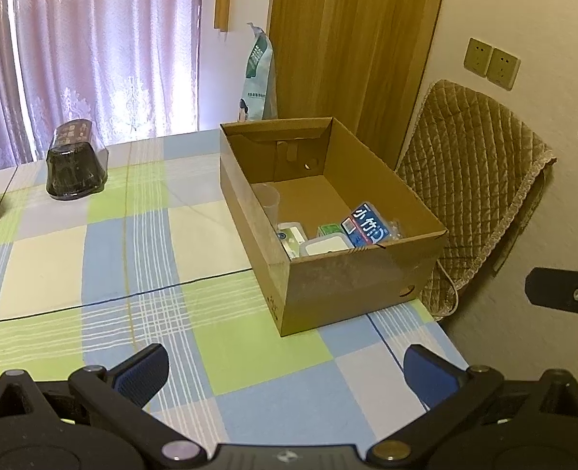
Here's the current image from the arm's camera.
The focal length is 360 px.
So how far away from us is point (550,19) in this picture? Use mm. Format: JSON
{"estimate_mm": 539}
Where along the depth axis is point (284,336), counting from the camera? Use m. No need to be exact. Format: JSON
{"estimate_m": 0.43}
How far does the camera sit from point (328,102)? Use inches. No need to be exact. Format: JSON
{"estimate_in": 36}
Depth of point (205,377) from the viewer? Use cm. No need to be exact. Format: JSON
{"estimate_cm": 38}
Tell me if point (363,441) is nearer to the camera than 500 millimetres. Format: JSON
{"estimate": true}
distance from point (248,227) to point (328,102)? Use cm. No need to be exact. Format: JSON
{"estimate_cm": 58}
